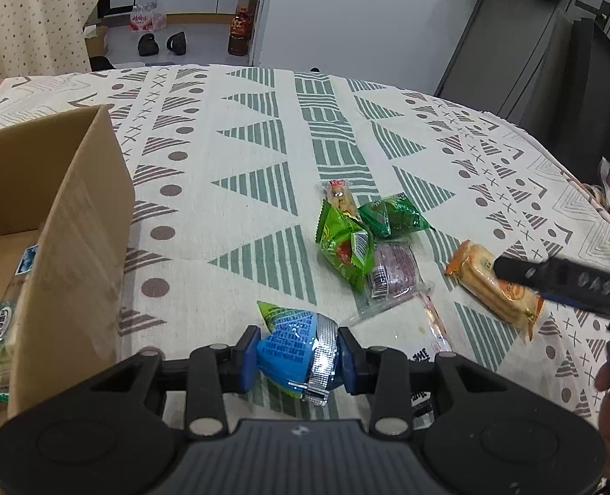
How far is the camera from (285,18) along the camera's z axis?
1.09 m

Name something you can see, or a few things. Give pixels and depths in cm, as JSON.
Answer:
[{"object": "tablecloth", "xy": [261, 145], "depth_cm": 30.7}, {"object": "blue packet", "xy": [293, 353], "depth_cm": 12.7}, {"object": "box", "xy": [69, 238], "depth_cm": 10.0}]

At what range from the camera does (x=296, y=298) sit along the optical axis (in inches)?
8.18

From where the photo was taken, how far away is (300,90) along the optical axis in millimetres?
406

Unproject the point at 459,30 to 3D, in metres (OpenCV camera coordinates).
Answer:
(0.753, -1.062, 1.129)

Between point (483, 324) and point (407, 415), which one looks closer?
point (407, 415)

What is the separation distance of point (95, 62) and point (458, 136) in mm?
1485

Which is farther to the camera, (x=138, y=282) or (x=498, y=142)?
(x=498, y=142)

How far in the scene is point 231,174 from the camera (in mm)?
271

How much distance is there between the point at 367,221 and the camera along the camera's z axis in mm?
252

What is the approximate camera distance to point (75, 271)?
3.99 inches

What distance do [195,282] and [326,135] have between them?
0.749ft

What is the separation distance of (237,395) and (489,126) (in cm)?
58.0

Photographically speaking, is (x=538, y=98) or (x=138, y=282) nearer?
(x=138, y=282)

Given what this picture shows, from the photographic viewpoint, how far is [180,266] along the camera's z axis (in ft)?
0.66

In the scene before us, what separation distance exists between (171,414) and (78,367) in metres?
0.07

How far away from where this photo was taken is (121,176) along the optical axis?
16.8 centimetres

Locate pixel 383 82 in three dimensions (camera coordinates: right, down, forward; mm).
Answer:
(390, -821, 1391)
